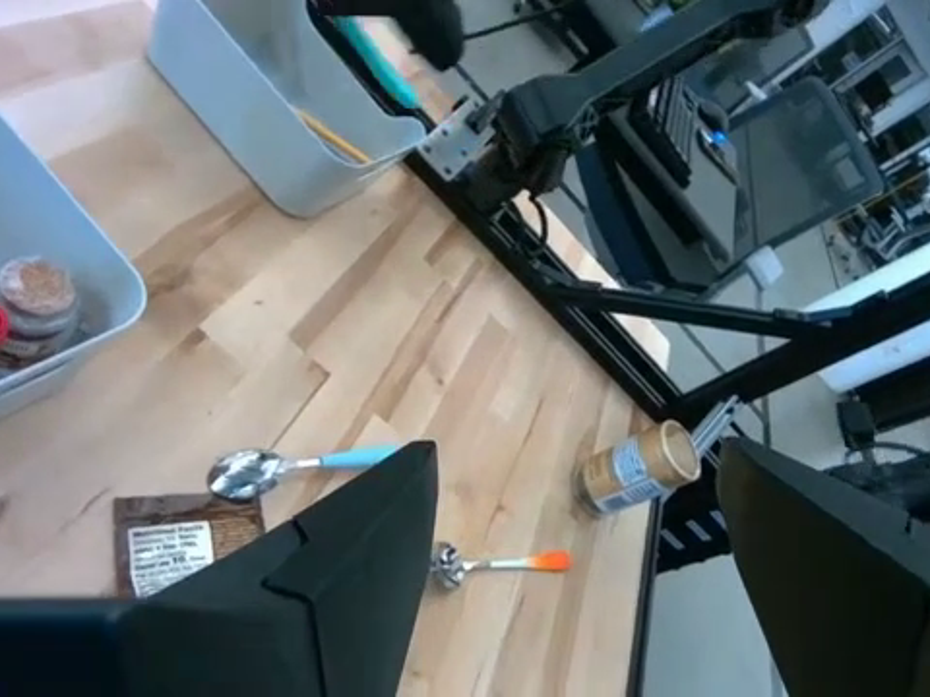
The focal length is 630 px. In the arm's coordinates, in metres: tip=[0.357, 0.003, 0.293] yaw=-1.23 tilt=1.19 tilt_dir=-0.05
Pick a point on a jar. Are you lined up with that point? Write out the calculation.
Jar: at (30, 287)
Where the gripper would land if it went straight down: below the image
Error right in the image ~ -0.101 m
Error up in the image ~ 0.152 m
Image right, in the arm's axes = (cos(yaw), sin(yaw)) = (cos(-1.23), sin(-1.23)) = (0.334, -0.942)
Image up, in the arm's axes = (-sin(yaw), cos(yaw)) = (0.942, 0.334)
Move = error right * image right + error up * image up = -0.101 * (0.334, -0.942) + 0.152 * (0.942, 0.334) = (0.109, 0.146) m
New position = tip + move = (0.357, 0.003) + (0.109, 0.146) = (0.466, 0.149) m
Distance to move = sqrt(0.109**2 + 0.146**2) = 0.182 m
Lined up (within 0.02 m)? 0.182 >= 0.02, so no
